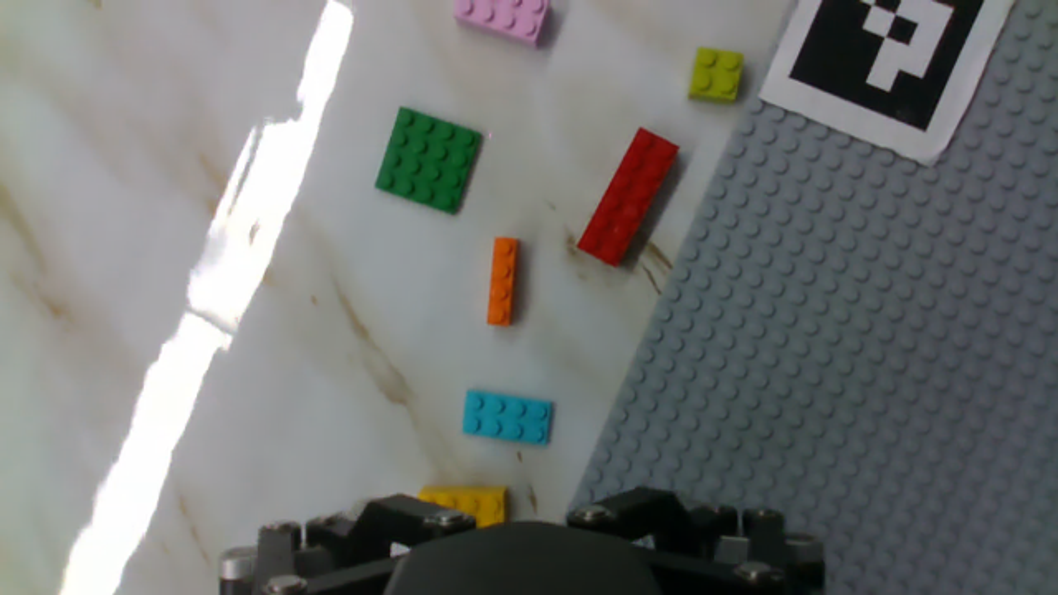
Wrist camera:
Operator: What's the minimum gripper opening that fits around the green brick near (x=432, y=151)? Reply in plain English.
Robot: Looks like 3.2 cm.
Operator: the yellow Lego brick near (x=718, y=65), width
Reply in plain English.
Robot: I'd estimate 1.6 cm.
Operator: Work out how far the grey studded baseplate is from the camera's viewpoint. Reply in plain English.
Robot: It's about 26.6 cm away.
